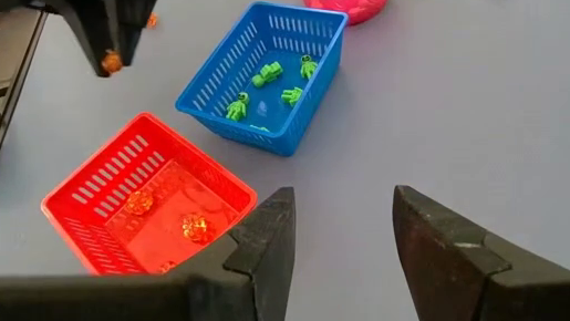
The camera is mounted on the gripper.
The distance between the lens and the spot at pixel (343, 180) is 311 mm.
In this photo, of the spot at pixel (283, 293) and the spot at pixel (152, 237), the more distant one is the spot at pixel (152, 237).
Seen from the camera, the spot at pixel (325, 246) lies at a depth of 285 mm.
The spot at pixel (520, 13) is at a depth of 360 mm.
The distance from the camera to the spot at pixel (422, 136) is 314 mm.
